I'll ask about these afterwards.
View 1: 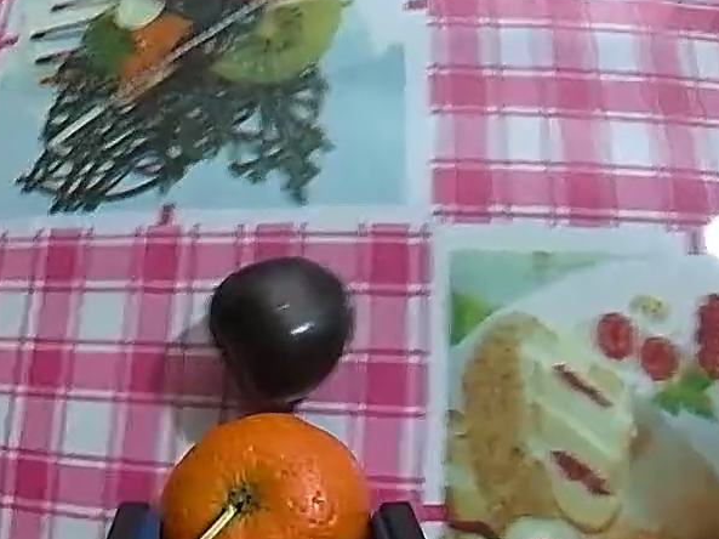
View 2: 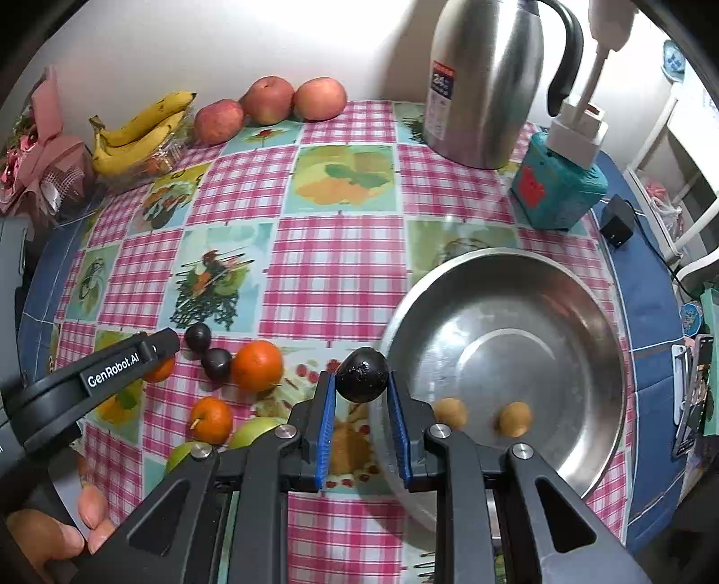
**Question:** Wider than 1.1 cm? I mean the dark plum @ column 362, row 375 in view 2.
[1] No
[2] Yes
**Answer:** [2] Yes

